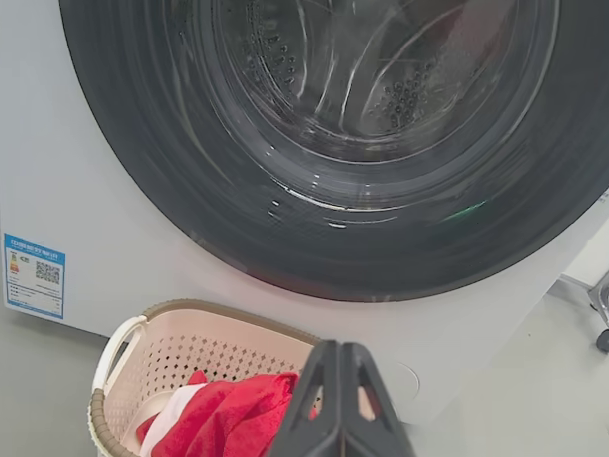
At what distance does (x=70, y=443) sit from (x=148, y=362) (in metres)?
0.105

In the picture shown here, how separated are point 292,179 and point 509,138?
19.5 centimetres

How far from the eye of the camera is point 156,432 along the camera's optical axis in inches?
17.92

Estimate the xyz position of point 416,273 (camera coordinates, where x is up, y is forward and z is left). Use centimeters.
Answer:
(-4.2, 45.3, -10.4)

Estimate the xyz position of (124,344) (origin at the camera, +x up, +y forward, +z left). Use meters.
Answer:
(-0.107, 0.457, 0.164)

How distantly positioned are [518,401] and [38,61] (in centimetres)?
81.4

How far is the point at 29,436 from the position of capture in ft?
1.562

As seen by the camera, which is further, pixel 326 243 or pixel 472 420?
pixel 472 420

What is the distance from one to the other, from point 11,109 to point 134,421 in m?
0.312

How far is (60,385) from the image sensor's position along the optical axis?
533 millimetres

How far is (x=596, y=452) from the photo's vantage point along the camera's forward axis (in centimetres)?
76.9

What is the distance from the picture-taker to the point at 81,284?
545mm

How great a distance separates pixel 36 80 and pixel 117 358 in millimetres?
246

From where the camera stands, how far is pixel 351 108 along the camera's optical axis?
1.540 ft

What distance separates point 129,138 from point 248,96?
110 millimetres

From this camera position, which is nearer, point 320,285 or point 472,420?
point 320,285

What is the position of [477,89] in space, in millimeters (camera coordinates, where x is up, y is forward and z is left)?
(120, 435, -151)

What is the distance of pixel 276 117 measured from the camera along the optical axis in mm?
475

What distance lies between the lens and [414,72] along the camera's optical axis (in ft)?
1.462

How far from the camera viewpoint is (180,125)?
42.9 centimetres
